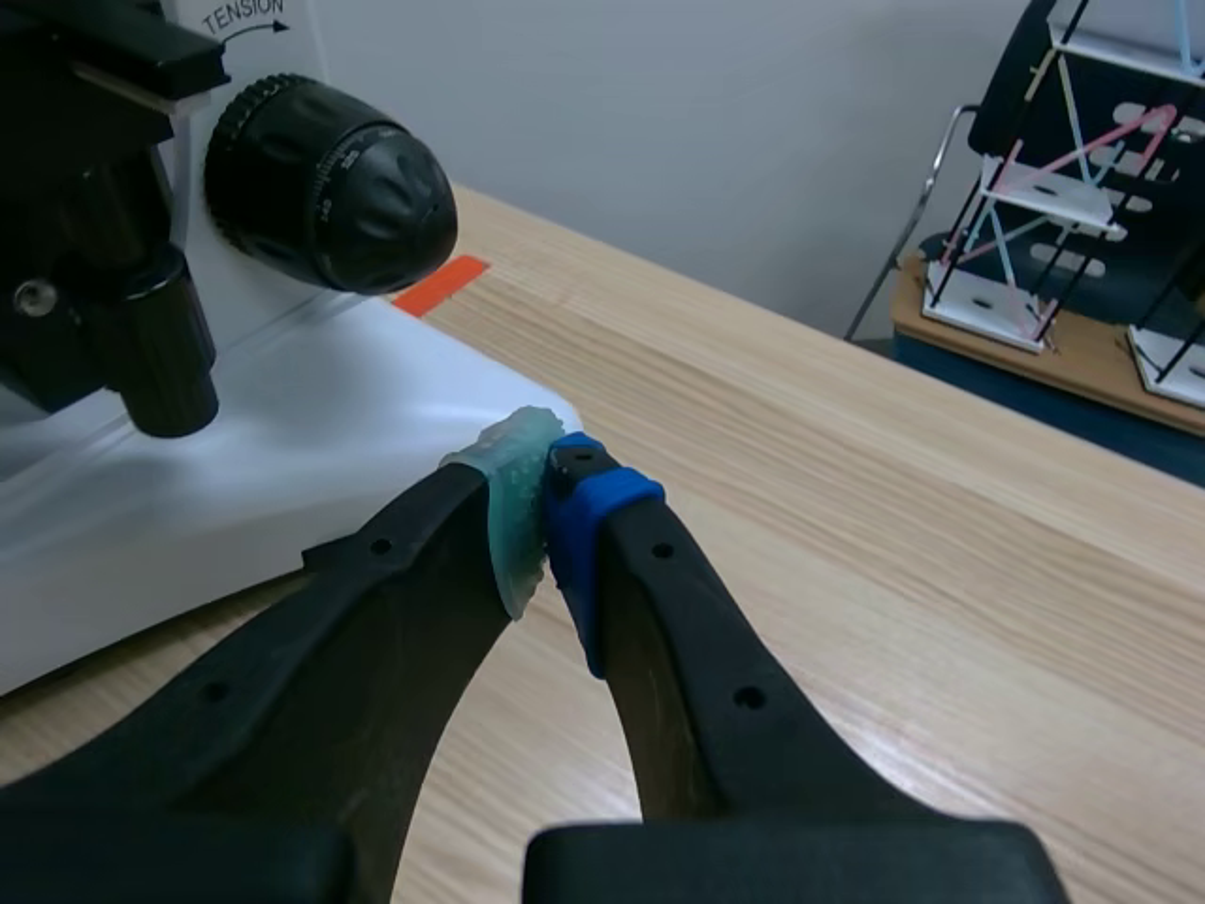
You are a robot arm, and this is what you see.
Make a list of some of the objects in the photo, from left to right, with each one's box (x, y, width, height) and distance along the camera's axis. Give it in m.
1. white microscope: [0, 0, 578, 693], 0.191 m
2. orange tape strip: [392, 256, 98, 60], 0.418 m
3. black chair: [845, 0, 360, 341], 0.851 m

